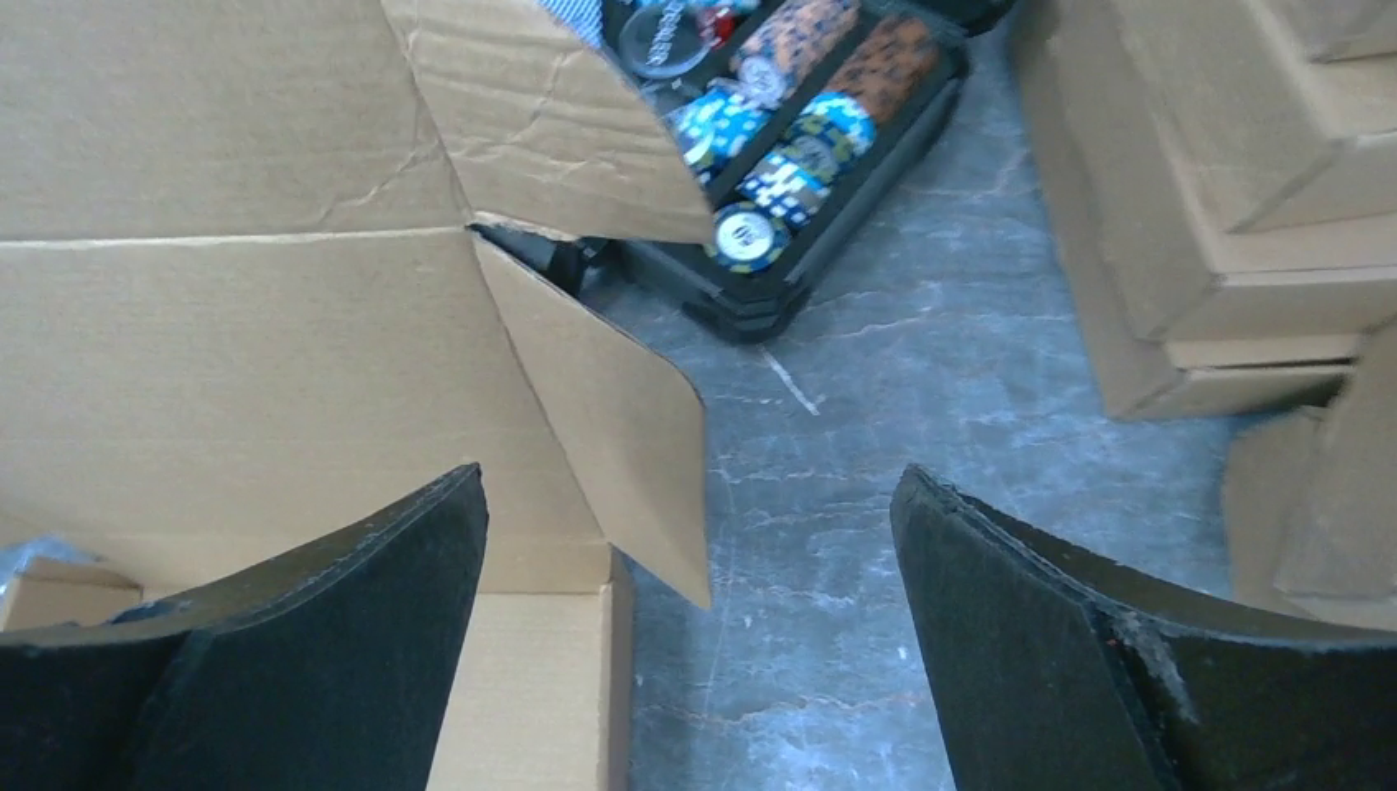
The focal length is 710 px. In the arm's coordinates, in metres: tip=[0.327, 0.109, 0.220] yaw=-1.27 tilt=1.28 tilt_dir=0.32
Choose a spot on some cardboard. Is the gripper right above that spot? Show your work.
Cardboard: at (1287, 119)
Going straight down, the gripper lands at: (718, 599)
Error right in the picture ~ 0.200 m
Error up in the picture ~ 0.140 m
Picture right, in the arm's axes = (cos(yaw), sin(yaw)) = (cos(-1.27), sin(-1.27)) = (0.296, -0.955)
Picture up, in the arm's axes = (-sin(yaw), cos(yaw)) = (0.955, 0.296)
Move = error right * picture right + error up * picture up = 0.200 * (0.296, -0.955) + 0.140 * (0.955, 0.296) = (0.193, -0.150) m
Goal = tip + move = (0.327, 0.109) + (0.193, -0.150) = (0.520, -0.041) m
Distance to move = sqrt(0.193**2 + (-0.150)**2) = 0.244 m
Lined up (within 0.02 m)? 0.244 >= 0.02, so no
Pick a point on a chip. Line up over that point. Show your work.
Chip: at (748, 246)
Going straight down, the gripper lands at: (718, 599)
Error right in the picture ~ 0.018 m
Error up in the picture ~ 0.163 m
Picture right, in the arm's axes = (cos(yaw), sin(yaw)) = (cos(-1.27), sin(-1.27)) = (0.296, -0.955)
Picture up, in the arm's axes = (-sin(yaw), cos(yaw)) = (0.955, 0.296)
Move = error right * picture right + error up * picture up = 0.018 * (0.296, -0.955) + 0.163 * (0.955, 0.296) = (0.161, 0.031) m
Goal = tip + move = (0.327, 0.109) + (0.161, 0.031) = (0.488, 0.140) m
Distance to move = sqrt(0.161**2 + 0.031**2) = 0.164 m
Lined up before the move (within 0.02 m)? 0.164 >= 0.02, so no
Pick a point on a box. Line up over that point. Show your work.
Box: at (1292, 280)
Going straight down, the gripper lands at: (718, 599)
Error right in the picture ~ 0.220 m
Error up in the picture ~ 0.102 m
Picture right, in the arm's axes = (cos(yaw), sin(yaw)) = (cos(-1.27), sin(-1.27)) = (0.296, -0.955)
Picture up, in the arm's axes = (-sin(yaw), cos(yaw)) = (0.955, 0.296)
Move = error right * picture right + error up * picture up = 0.220 * (0.296, -0.955) + 0.102 * (0.955, 0.296) = (0.163, -0.180) m
Goal = tip + move = (0.327, 0.109) + (0.163, -0.180) = (0.490, -0.071) m
Distance to move = sqrt(0.163**2 + (-0.180)**2) = 0.243 m
Lined up before the move (within 0.02 m)? 0.243 >= 0.02, so no
